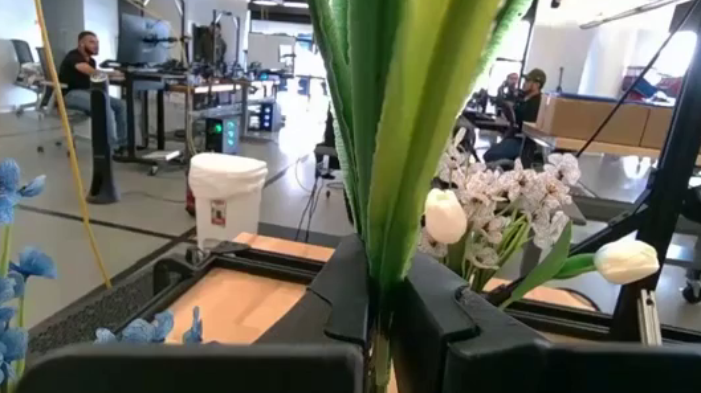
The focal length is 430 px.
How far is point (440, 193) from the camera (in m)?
0.372
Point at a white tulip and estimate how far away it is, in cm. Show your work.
Position in the image: (626, 257)
Endpoints: (620, 240), (631, 281)
Apparent size = √((631 − 620)² + (281 − 240)²) = 42 px
Physical size ≈ 3.3 cm
Depth = focal length × physical size ÷ apparent size = 430 × 3.3 ÷ 42 = 33.8 cm
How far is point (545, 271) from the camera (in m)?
0.392
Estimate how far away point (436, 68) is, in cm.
7.2
